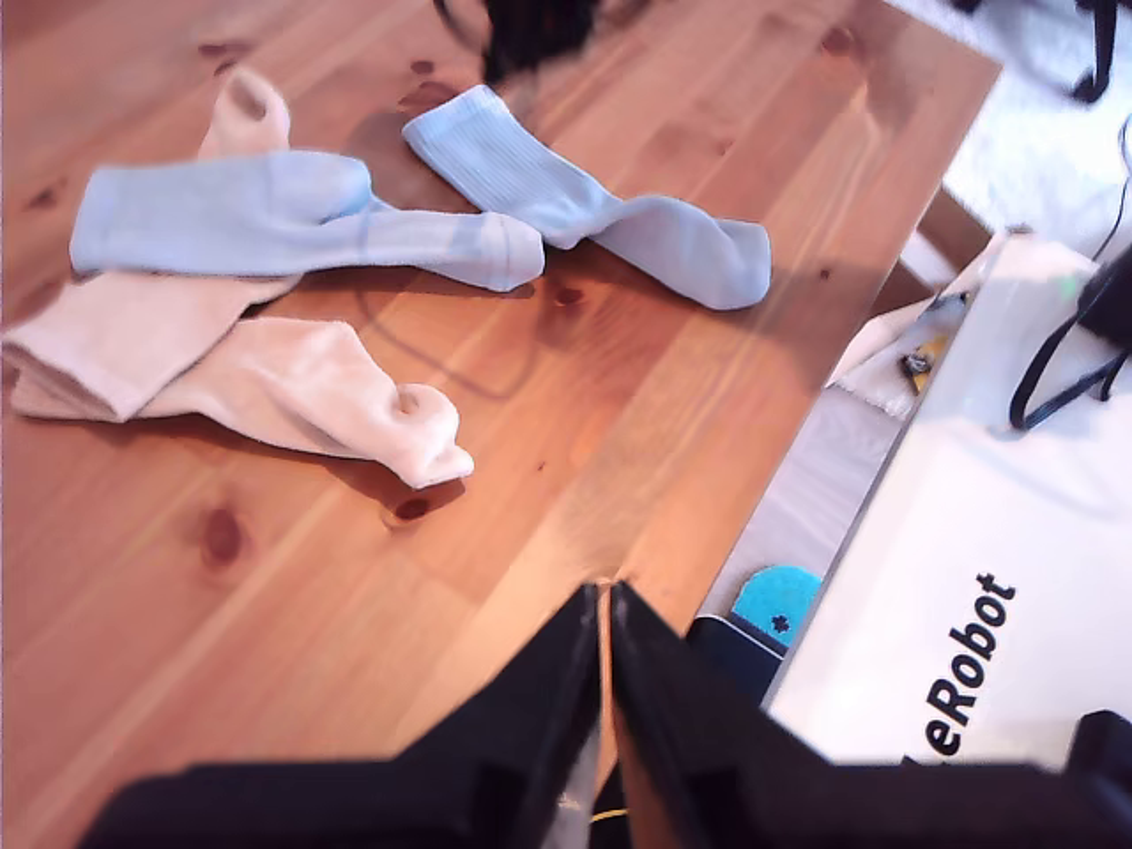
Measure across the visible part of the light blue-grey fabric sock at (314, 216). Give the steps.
True size ≈ 23.1 cm
Endpoints: (82, 206), (529, 226)
Size in the image = √((529 - 82)² + (226 - 206)²) = 447 px
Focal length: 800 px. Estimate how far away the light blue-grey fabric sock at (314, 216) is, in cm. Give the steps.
Distance from the camera = focal length · true size / size in the image = 800 · 23.1 / 447 = 41.3 cm
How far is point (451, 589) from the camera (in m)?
0.369
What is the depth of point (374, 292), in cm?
43.9
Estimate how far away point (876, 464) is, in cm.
132.5
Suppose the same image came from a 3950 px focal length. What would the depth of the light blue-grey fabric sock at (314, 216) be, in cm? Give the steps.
Distance from the camera = focal length · true size / size in the image = 3950 · 23.1 / 447 = 204.1 cm
